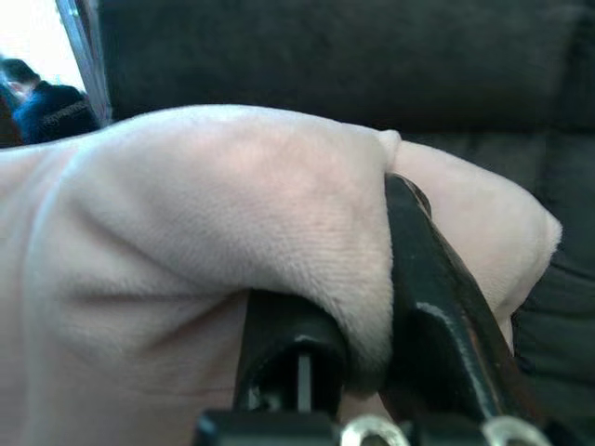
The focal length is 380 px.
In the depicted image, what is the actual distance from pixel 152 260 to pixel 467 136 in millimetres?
506

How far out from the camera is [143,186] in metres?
0.061

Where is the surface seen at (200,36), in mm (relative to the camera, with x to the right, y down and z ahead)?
(-131, -239, 505)

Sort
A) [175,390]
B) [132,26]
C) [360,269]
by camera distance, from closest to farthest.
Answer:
[360,269], [175,390], [132,26]

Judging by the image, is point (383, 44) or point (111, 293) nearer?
point (111, 293)

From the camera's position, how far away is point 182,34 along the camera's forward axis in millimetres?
513

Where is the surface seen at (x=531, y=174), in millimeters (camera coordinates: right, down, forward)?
(304, -51, 484)

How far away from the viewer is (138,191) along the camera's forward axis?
6.2 cm

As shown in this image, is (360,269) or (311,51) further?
(311,51)

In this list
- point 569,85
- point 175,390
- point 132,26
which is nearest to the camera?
point 175,390

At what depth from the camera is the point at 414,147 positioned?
107 millimetres

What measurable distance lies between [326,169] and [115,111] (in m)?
0.663

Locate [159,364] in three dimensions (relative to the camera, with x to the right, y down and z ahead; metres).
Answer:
(-0.027, 0.030, 0.073)

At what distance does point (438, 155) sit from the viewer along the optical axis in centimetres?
10.6

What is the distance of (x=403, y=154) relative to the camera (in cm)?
10.3

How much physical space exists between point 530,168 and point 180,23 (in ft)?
1.657

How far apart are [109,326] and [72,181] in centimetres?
2.8

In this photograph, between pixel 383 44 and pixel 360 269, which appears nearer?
pixel 360 269

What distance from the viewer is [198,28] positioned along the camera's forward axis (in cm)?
50.4

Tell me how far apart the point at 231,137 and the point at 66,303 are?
43 millimetres

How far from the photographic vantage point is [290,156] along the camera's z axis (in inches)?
2.37

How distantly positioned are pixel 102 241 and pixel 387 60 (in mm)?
456

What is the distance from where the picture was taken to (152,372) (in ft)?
0.243
